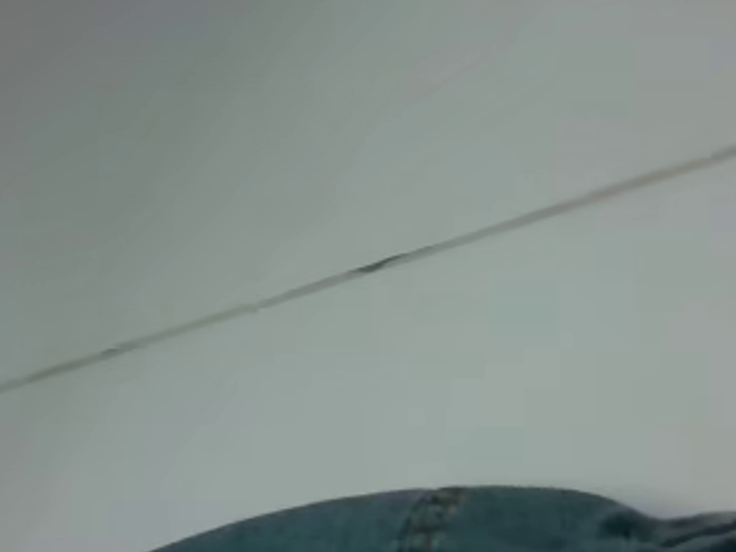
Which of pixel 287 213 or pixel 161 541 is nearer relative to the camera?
pixel 161 541

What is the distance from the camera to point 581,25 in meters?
0.488

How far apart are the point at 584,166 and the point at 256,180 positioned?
15.4cm

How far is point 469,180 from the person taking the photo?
45.4 centimetres

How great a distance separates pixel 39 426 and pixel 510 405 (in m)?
0.197

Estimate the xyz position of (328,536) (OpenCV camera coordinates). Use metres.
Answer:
(-0.009, 0.059, 0.328)

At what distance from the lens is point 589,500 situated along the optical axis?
29.0 centimetres

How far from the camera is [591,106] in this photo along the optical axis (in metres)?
0.447

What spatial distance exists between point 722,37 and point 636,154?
5.0 centimetres

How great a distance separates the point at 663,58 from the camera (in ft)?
1.459

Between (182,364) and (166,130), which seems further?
(166,130)

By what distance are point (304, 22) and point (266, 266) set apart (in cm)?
17.7

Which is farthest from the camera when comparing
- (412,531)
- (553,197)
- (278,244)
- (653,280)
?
(278,244)

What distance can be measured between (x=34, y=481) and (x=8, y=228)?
0.207 metres

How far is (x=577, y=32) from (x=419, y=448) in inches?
7.06

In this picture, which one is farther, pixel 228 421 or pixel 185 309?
pixel 185 309

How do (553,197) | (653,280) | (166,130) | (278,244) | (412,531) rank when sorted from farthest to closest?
(166,130), (278,244), (553,197), (653,280), (412,531)

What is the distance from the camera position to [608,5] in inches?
19.24

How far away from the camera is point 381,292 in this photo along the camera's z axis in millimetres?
435

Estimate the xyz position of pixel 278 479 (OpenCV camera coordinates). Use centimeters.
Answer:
(-2.4, 5.6, 39.4)

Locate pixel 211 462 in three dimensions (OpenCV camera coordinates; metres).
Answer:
(-0.045, 0.054, 0.418)

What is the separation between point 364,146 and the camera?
510mm

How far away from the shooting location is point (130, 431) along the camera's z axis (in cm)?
45.5
